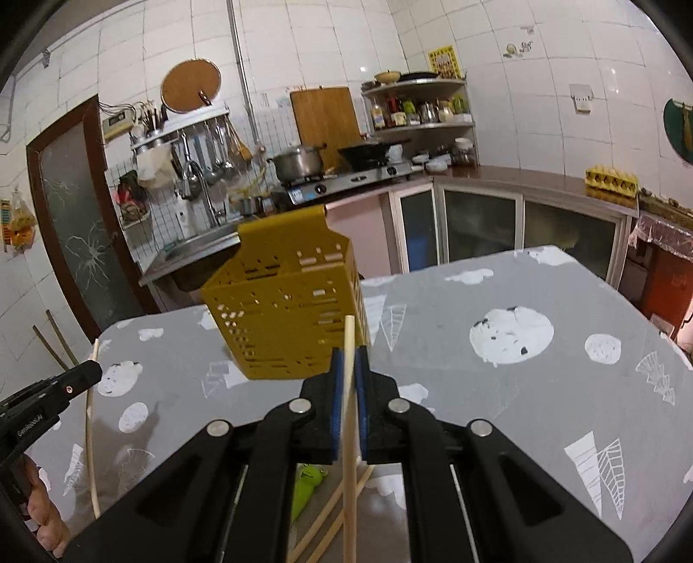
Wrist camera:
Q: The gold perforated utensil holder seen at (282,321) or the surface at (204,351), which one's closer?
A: the gold perforated utensil holder seen at (282,321)
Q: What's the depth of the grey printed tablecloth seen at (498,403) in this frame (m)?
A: 0.200 metres
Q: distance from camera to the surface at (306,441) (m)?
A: 0.061 metres
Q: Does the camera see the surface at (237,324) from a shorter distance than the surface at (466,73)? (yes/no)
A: yes
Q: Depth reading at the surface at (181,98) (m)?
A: 1.022 metres
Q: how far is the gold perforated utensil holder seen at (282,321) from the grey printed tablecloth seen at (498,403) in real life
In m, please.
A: 0.221 metres
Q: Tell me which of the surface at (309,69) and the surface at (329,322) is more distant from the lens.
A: the surface at (309,69)
